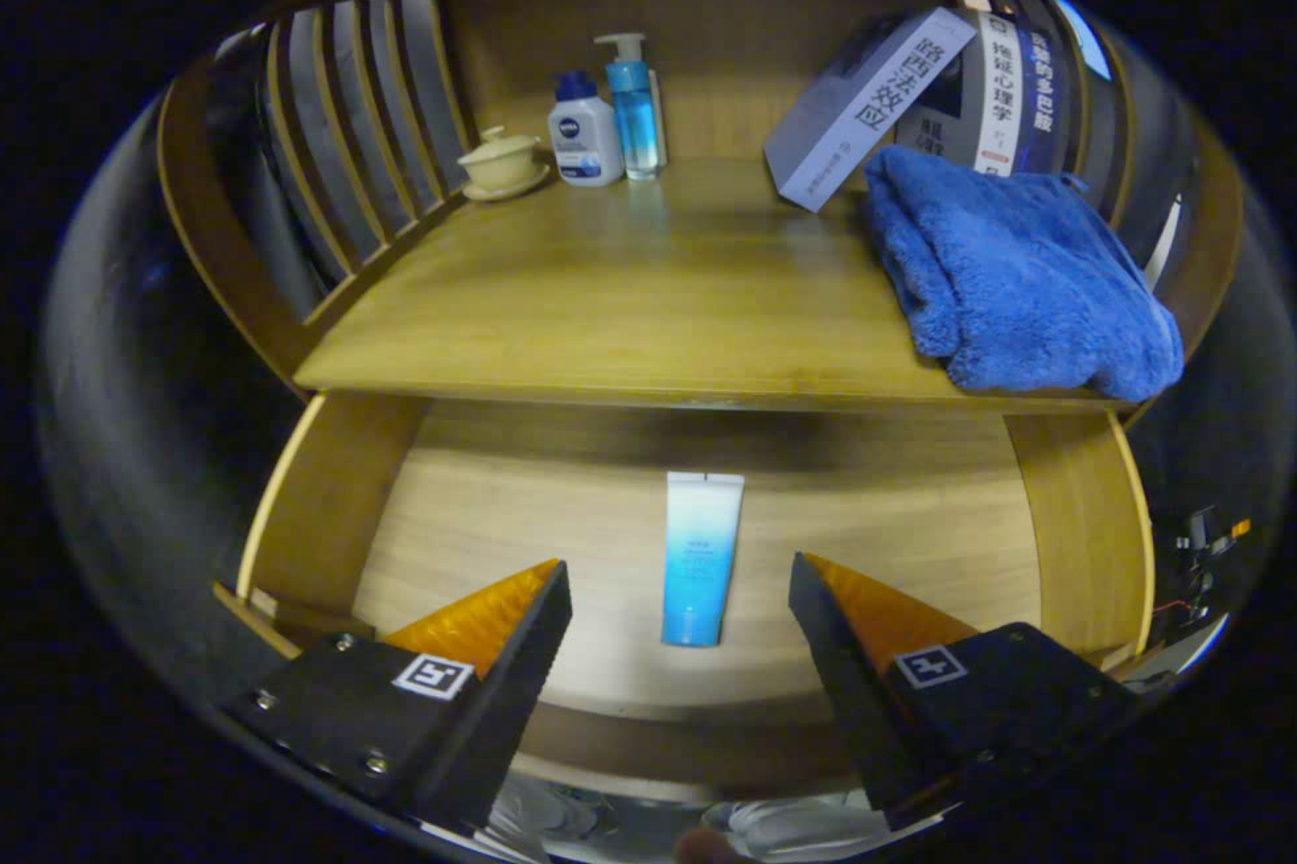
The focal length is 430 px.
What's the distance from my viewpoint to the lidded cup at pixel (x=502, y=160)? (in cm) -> 29.8 cm
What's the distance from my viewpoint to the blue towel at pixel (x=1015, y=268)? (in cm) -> 13.9 cm
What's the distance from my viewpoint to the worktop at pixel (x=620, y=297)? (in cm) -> 22.4 cm
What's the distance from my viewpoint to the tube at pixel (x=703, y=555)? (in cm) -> 23.7 cm
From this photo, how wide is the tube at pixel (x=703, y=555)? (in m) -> 0.040 m
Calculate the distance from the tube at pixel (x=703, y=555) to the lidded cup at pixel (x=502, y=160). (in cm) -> 39.1 cm
